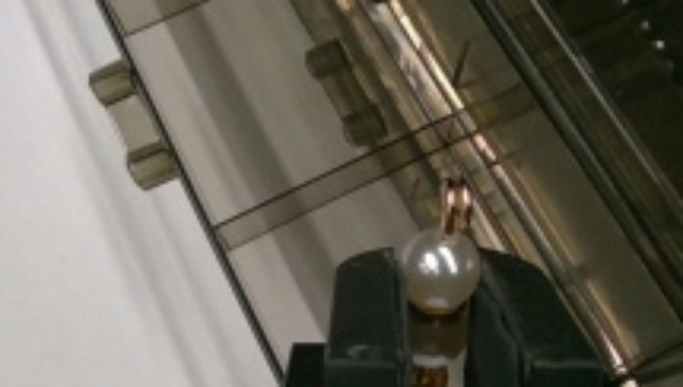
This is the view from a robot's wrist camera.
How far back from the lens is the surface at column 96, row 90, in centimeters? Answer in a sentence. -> Looking through the camera, the surface at column 96, row 90 is about 17.6 centimeters away.
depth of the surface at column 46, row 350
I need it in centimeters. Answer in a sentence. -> Looking through the camera, the surface at column 46, row 350 is about 20.1 centimeters away.
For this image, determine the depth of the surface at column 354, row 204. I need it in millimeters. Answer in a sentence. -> The surface at column 354, row 204 has a depth from the camera of 219 millimeters.
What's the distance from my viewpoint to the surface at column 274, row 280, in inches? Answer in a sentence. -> The z-distance from the camera to the surface at column 274, row 280 is 8.2 inches.
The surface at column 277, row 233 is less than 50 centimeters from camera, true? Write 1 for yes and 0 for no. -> 1
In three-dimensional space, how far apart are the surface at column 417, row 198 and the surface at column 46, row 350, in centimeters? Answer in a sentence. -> Going straight from the surface at column 417, row 198 to the surface at column 46, row 350 covers 12.0 centimeters.
